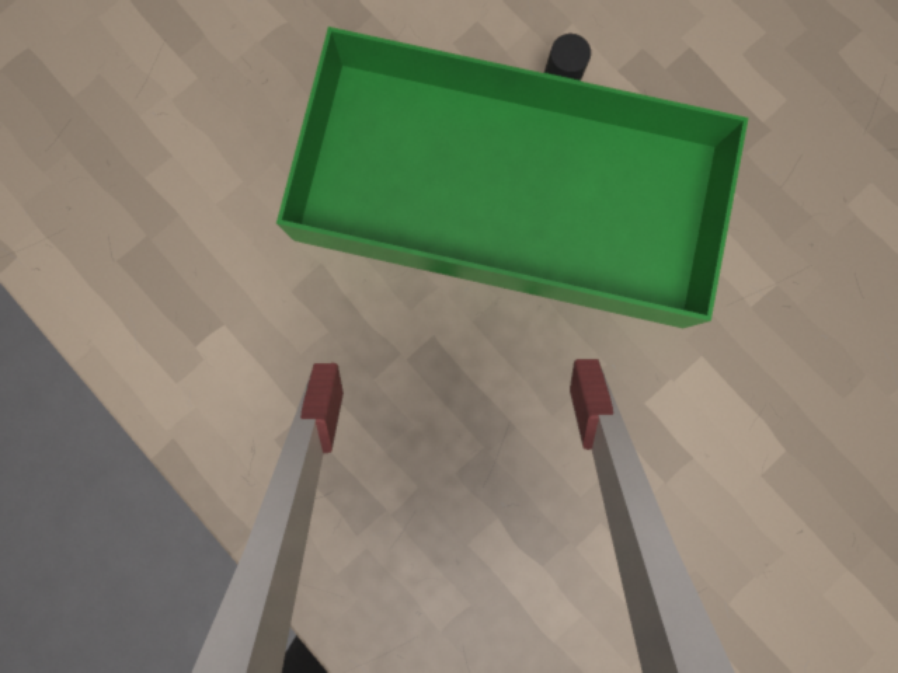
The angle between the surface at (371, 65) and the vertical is 1°.
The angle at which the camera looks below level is 84°.
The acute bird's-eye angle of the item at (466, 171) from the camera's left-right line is 13°.
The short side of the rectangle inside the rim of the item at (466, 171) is 9.3 centimetres.
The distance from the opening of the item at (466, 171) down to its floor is 2.8 centimetres.
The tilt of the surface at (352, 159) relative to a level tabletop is 0°.
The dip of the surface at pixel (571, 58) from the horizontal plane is 0°.
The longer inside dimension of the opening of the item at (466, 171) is 19.6 centimetres.
